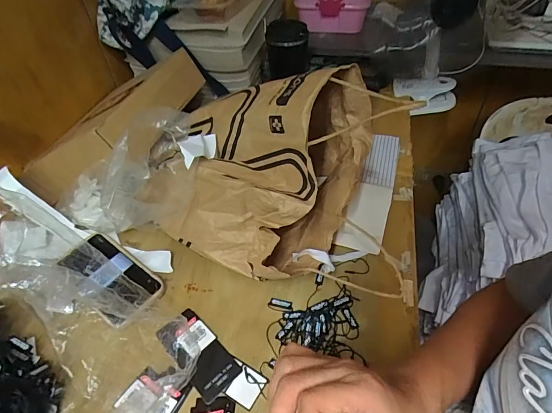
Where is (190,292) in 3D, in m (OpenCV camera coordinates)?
(-0.112, 0.114, 0.472)

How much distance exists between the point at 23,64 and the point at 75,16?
0.512 feet

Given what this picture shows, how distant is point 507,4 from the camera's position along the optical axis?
83.5cm

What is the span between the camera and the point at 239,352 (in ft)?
1.357

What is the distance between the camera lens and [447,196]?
3.090ft

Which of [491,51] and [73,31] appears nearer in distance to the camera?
[73,31]

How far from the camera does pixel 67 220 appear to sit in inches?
20.95

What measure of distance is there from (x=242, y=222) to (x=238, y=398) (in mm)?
197

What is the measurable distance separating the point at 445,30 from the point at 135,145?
22.64 inches

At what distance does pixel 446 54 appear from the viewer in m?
0.736

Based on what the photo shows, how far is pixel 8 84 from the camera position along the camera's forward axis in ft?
1.785

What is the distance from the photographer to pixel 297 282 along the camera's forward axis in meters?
0.469

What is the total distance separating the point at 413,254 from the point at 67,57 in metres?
0.670

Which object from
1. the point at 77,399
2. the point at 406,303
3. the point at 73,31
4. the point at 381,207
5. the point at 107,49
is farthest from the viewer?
the point at 107,49

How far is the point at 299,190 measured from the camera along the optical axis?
16.55 inches

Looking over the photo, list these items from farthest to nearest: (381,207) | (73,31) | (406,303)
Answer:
(73,31) → (381,207) → (406,303)

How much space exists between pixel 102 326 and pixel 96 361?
0.122 ft

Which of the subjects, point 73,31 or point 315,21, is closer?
point 73,31

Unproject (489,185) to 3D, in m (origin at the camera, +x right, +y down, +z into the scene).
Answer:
(0.462, -0.045, 0.779)

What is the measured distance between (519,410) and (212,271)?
364mm

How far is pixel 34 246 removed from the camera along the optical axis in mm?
510

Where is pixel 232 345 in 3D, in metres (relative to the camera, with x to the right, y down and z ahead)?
(-0.051, 0.163, 0.420)

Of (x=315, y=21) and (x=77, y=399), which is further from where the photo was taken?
(x=315, y=21)
